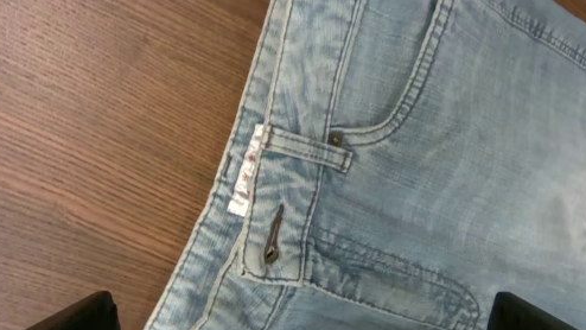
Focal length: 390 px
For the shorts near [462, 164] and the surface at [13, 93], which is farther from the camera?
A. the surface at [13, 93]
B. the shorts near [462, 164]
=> B
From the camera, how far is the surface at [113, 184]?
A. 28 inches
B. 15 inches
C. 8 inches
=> C
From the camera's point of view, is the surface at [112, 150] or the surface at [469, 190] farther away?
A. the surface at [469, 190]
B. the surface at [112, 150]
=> A
